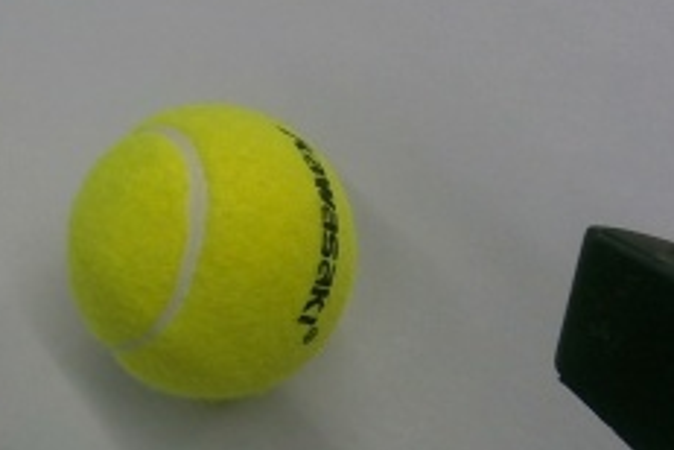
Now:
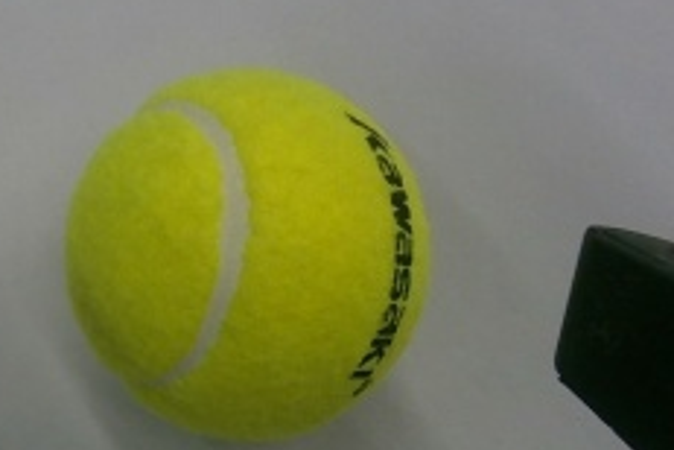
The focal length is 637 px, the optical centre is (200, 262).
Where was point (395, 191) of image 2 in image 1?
[318, 177]
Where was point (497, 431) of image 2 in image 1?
[437, 400]
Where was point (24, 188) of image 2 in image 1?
[26, 229]
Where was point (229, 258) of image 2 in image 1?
[195, 223]
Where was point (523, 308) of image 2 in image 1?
[449, 300]
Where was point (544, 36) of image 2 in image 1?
[444, 93]
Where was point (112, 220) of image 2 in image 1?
[105, 209]
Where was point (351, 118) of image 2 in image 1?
[282, 129]
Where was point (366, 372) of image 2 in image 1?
[311, 319]
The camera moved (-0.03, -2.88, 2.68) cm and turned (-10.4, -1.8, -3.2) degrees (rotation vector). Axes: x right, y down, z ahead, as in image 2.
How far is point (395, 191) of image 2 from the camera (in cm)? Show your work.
Same point in image 1: (318, 177)
Lens distortion: small
Corrected for the turn = (318, 177) rotated by (10.4, 1.8, 3.2) degrees = (352, 62)
Disparity in y = 62 - 191 = -129 px
Pixels from centre = 62 - 262 = -200 px
Depth = (focal length · move down - pixels from centre · move ahead) / disparity = (637 · (-2.88) - (-200) · 2.68) / (-129) = (-1834.56 - (-536)) / (-129) = -1298.56 / (-129) = 10.1 cm
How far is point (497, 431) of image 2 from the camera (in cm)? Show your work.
Same point in image 1: (437, 400)
Lens distortion: small
Corrected for the turn = (437, 400) rotated by (10.4, 1.8, 3.2) degrees = (449, 297)
Disparity in y = 297 - 431 = -134 px
Pixels from centre = 297 - 262 = 35 px
Depth = (focal length · move down - pixels from centre · move ahead) / disparity = (637 · (-2.88) - 35 · 2.68) / (-134) = (-1834.56 - 93.8) / (-134) = -1928.36 / (-134) = 14.4 cm
